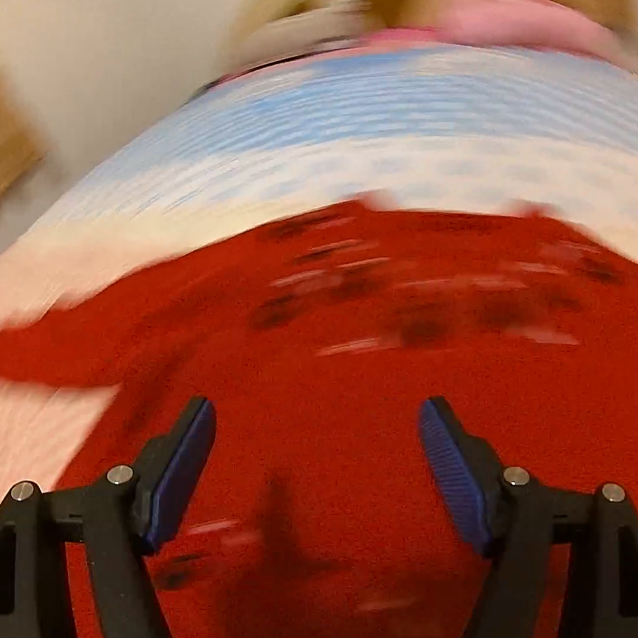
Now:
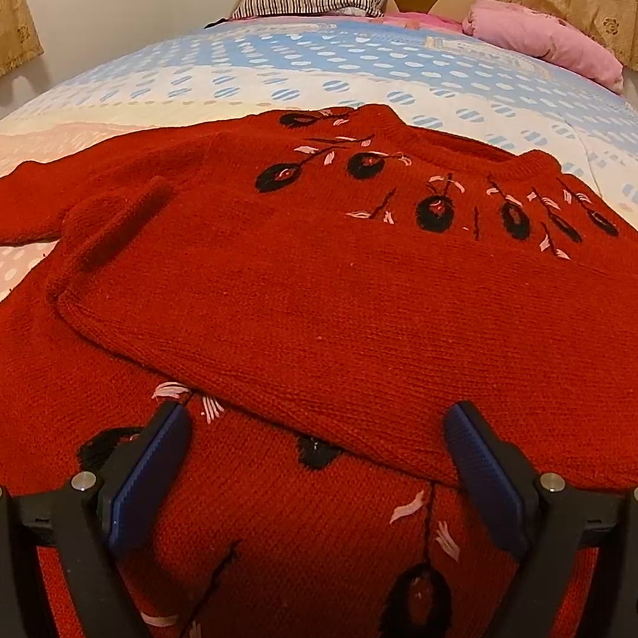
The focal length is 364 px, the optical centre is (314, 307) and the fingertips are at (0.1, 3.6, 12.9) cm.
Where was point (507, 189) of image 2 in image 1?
[503, 268]
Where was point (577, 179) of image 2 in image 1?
[578, 224]
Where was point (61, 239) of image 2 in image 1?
[116, 387]
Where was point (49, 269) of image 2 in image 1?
[113, 425]
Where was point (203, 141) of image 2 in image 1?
[219, 268]
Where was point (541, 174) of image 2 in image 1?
[539, 234]
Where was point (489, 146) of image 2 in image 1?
[482, 215]
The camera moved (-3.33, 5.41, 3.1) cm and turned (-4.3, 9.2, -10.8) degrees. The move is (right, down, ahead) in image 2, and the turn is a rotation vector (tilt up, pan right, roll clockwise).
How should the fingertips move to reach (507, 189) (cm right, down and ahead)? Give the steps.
Match in image 1: (503, 268)
Lens distortion: too large to triangulate
Depth ≈ 20.3 cm
Right of the camera ≈ 12.4 cm
Down from the camera ≈ -7.6 cm
Offset = (right, down, depth) - fingertips = (12.4, -7.6, 20.3) - (0.1, 3.6, 12.9) = (12.3, -11.2, 7.4) cm
Is that point where the fingertips would close? no
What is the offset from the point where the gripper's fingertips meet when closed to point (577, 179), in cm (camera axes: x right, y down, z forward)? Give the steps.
Match in image 1: (578, 224)
Lens distortion: too large to triangulate
Depth ≈ 21.8 cm
Right of the camera ≈ 20.7 cm
Down from the camera ≈ -10.1 cm
Offset = (right, down, depth) - fingertips = (20.7, -10.1, 21.8) - (0.1, 3.6, 12.9) = (20.6, -13.7, 8.9) cm
Is that point where the fingertips would close? no
